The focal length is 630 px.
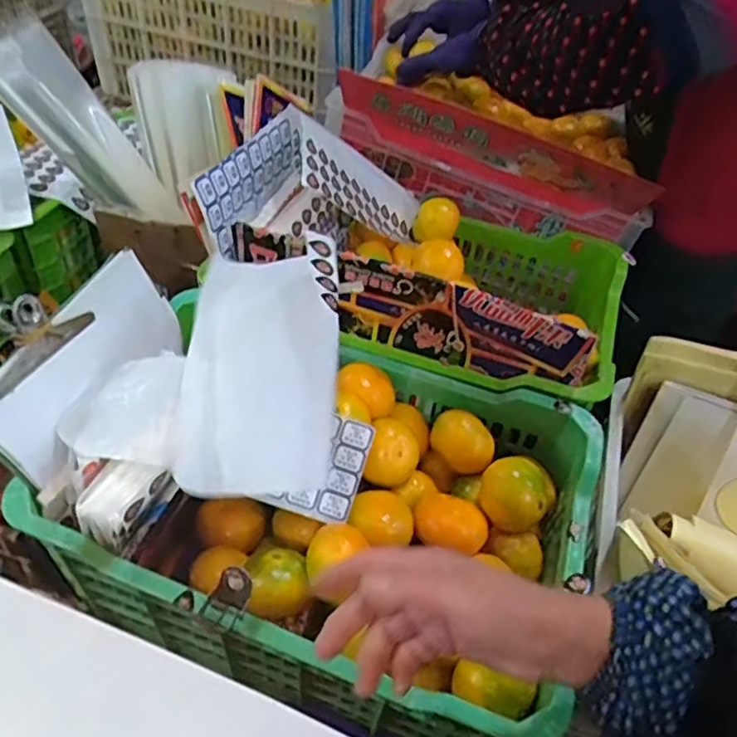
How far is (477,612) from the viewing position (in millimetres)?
339

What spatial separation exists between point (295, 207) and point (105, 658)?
562mm

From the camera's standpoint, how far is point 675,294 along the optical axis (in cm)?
98.4

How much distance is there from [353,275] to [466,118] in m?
0.417

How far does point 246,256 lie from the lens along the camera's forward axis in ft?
2.208

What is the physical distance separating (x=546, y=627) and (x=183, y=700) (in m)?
0.211

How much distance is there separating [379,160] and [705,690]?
853 mm

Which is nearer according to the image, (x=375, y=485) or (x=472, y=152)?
(x=375, y=485)

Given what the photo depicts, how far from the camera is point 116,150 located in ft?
2.491

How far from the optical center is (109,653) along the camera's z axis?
0.366m

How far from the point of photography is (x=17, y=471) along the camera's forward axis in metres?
0.507

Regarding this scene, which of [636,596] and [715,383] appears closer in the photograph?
[636,596]

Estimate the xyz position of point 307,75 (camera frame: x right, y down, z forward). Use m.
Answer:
(-0.140, -0.673, 1.436)

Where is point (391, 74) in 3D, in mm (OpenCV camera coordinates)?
(44, -569, 1210)

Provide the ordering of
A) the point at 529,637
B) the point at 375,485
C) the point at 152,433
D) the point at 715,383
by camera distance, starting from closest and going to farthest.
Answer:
the point at 529,637
the point at 152,433
the point at 375,485
the point at 715,383

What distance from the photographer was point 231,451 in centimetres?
49.2

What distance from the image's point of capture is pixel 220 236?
2.379ft

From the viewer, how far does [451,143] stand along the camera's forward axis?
98.2cm

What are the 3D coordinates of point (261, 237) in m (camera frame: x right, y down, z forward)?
(-0.112, -0.136, 0.654)

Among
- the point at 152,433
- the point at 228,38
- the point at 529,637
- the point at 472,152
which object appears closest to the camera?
the point at 529,637

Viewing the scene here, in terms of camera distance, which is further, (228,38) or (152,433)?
(228,38)

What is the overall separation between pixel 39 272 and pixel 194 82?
323 millimetres

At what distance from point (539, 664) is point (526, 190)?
813 mm
